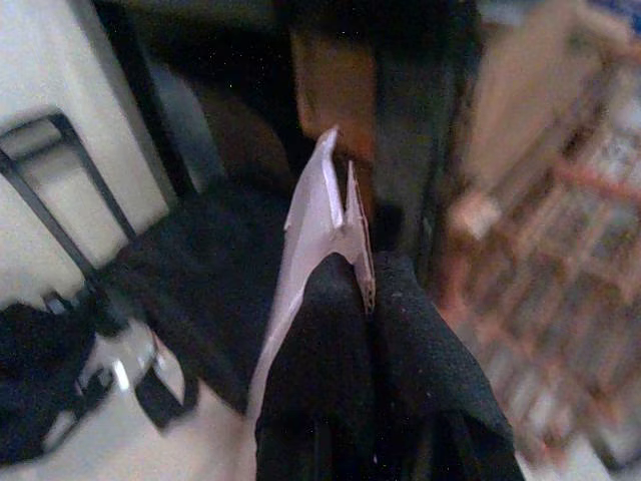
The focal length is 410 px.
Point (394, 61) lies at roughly 360 millimeters from the camera.
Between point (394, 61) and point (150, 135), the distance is 664 millimeters.
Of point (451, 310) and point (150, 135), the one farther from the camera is point (150, 135).
